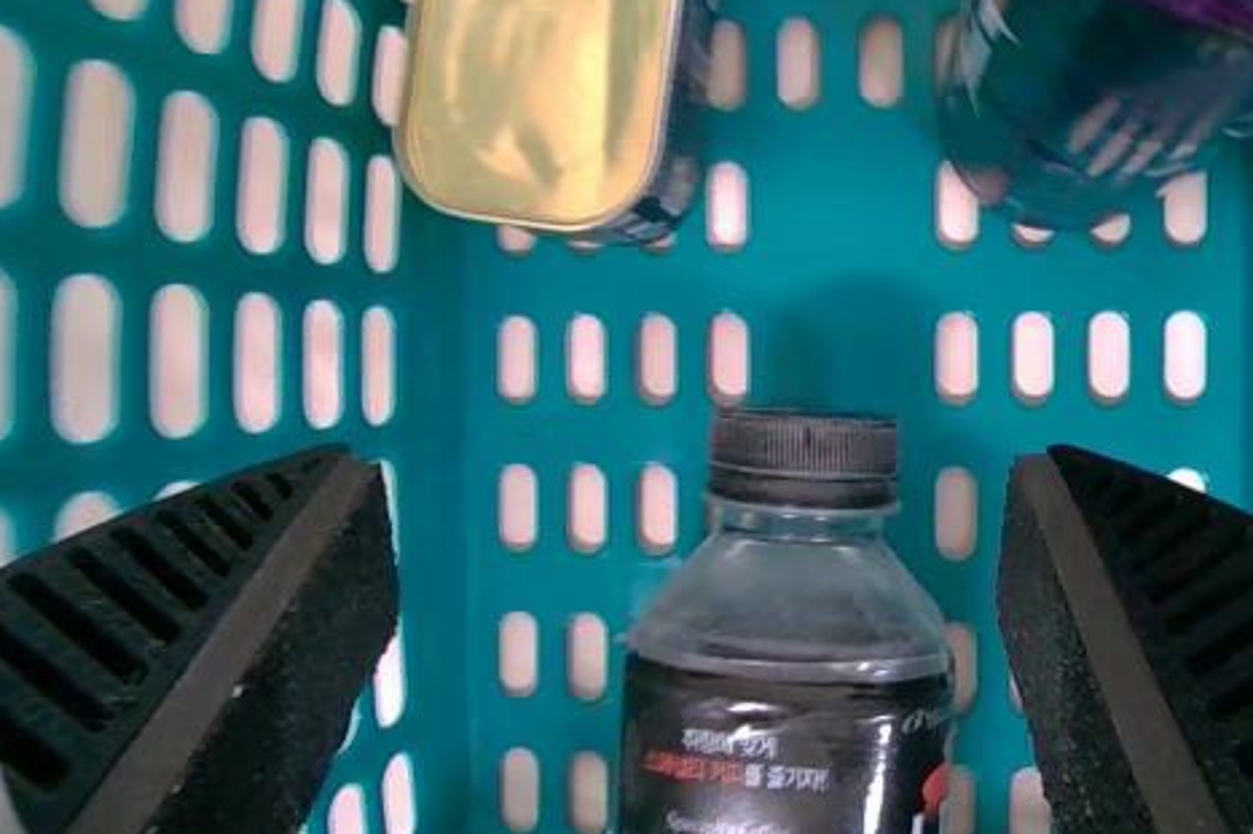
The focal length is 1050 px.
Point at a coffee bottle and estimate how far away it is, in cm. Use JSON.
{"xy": [779, 827], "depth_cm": 18.8}
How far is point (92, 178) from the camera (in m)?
0.161
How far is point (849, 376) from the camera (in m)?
0.257
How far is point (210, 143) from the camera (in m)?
0.185
